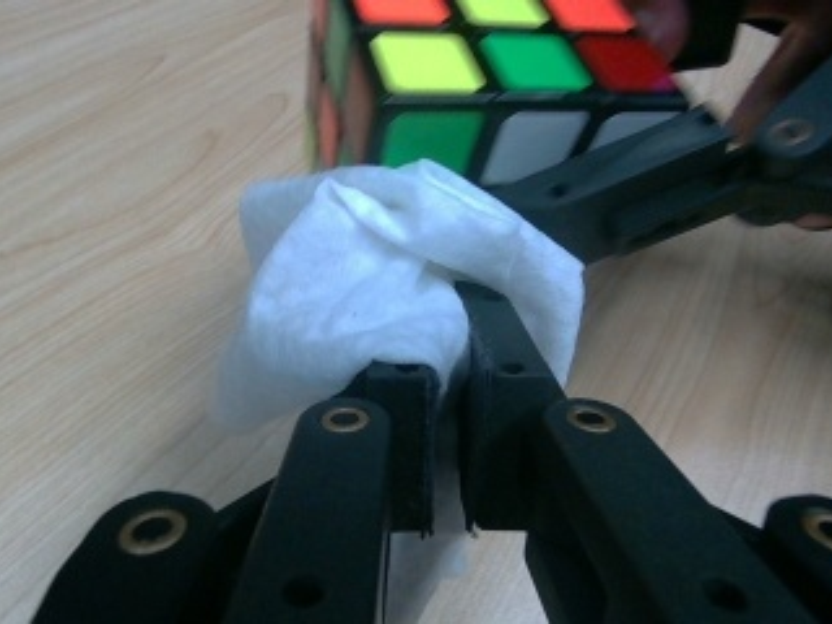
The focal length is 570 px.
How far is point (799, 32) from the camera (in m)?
0.149
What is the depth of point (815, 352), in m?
0.206
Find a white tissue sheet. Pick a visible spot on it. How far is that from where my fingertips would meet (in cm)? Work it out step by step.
Where the fingertips would meet: at (430, 350), depth ≈ 11.4 cm
White tissue sheet: at (365, 235), depth ≈ 9.4 cm
Forward = object depth − fingertip depth = 9.4 − 11.4 = -2.0 cm
Right of the fingertips ≈ -1.2 cm
Down from the fingertips ≈ -2.0 cm
Distance = √(forward² + right² + down²) = √((-2.0)² + (-1.2)² + (-2.0)²) = 3.1 cm
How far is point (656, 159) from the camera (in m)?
0.119
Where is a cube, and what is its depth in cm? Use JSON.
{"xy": [484, 84], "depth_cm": 11.6}
